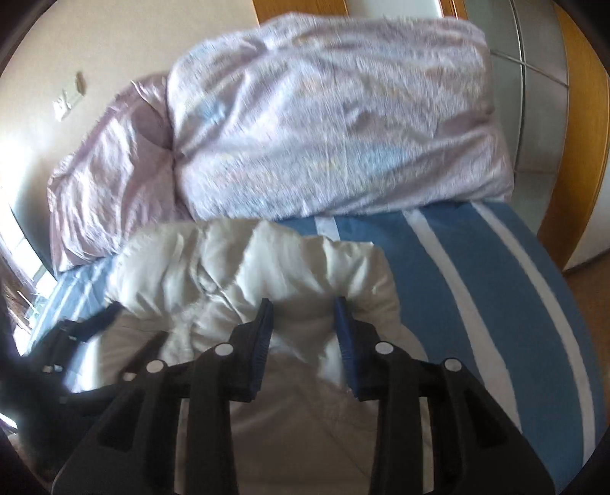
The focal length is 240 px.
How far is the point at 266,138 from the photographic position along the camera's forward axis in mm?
277

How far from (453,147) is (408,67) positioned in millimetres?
125

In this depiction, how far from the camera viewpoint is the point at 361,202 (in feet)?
1.008

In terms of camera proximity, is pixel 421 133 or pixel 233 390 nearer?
pixel 233 390

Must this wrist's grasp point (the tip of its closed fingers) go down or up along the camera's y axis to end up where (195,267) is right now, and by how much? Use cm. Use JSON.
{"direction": "up", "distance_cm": 2.4}

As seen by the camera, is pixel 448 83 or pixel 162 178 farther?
pixel 162 178

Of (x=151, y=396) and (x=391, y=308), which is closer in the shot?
(x=151, y=396)

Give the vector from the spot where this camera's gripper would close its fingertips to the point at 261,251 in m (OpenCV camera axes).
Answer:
(-0.025, -0.035, 0.002)

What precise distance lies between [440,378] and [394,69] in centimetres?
31.9

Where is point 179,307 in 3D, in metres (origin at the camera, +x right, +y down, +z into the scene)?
(-0.086, 0.041, 0.142)

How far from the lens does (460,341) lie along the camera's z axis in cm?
16.7

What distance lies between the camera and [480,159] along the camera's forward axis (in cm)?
26.0

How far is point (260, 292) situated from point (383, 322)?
0.217 ft

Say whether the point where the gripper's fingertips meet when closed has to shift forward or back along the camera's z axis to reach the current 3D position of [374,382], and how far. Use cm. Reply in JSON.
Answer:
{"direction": "back", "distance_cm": 6.5}

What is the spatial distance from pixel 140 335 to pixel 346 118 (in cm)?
30.4

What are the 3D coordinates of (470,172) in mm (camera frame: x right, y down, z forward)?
(248, -113, 270)

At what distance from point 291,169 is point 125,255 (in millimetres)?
219

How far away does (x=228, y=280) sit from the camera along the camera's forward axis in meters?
0.136

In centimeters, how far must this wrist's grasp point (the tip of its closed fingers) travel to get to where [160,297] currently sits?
10.7

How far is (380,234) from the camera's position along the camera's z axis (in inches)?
11.50

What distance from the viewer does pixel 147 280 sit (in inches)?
5.78

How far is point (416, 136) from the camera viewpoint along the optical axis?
9.80 inches

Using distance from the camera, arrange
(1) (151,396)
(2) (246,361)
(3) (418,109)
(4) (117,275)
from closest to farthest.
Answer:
(1) (151,396) → (2) (246,361) → (4) (117,275) → (3) (418,109)

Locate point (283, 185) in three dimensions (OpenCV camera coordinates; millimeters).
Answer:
(-26, -83, 301)

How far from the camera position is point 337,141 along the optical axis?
25.6 cm

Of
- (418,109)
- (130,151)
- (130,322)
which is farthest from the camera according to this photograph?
(130,151)

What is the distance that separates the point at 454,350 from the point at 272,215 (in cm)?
28.6
